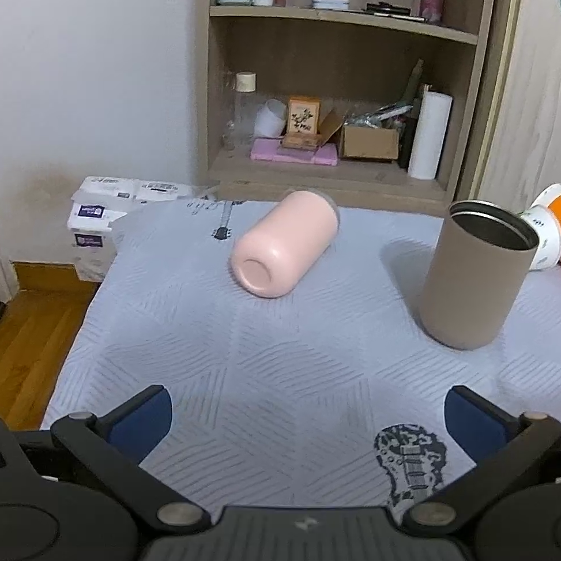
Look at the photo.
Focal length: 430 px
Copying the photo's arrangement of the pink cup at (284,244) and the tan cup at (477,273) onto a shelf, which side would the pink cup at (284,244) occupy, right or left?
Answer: left
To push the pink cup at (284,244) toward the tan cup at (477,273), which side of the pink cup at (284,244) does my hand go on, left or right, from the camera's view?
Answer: left
